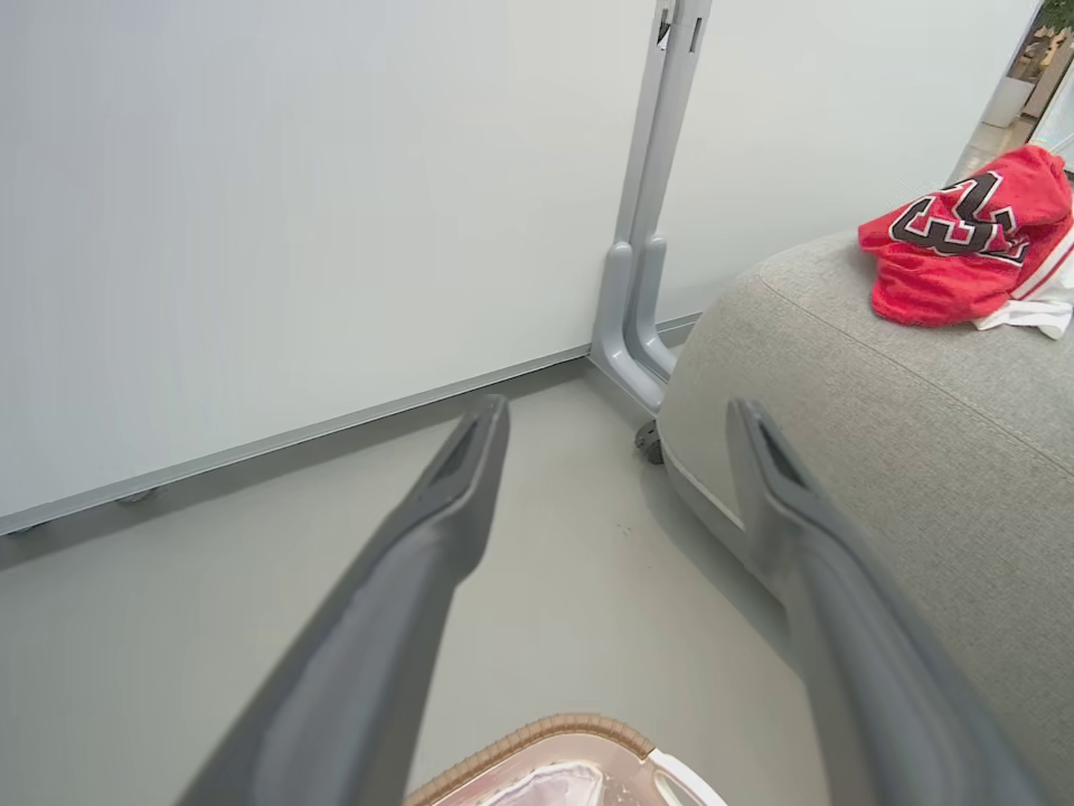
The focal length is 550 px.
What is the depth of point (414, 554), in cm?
7.2
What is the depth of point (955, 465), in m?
0.378
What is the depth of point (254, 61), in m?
0.386
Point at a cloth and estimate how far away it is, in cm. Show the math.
Pixel: (976, 244)
Edge pixels: (955, 185), (989, 316)
Apparent size = sqrt((989 - 955)^2 + (316 - 185)^2) = 135 px
Actual size: about 10.6 cm
Distance = focal length * actual size / apparent size = 550 * 10.6 / 135 = 43.2 cm
